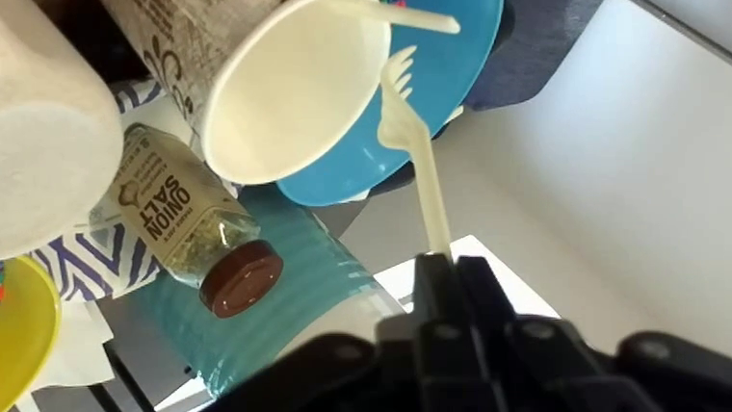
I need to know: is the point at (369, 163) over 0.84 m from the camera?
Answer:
No.
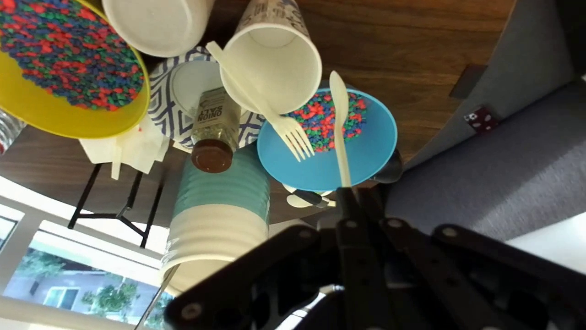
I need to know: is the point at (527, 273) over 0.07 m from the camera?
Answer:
Yes.
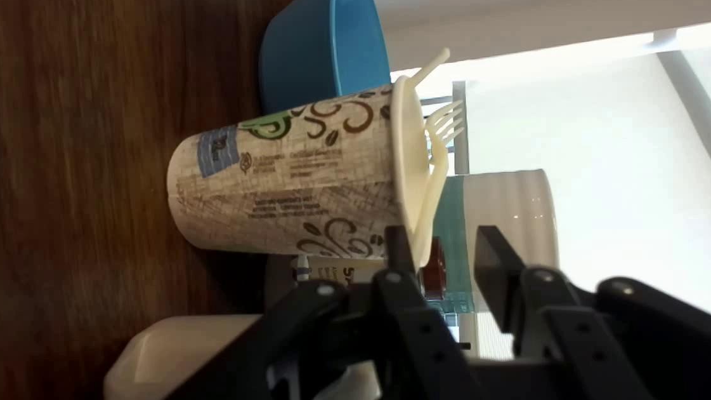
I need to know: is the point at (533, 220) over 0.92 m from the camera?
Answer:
No.
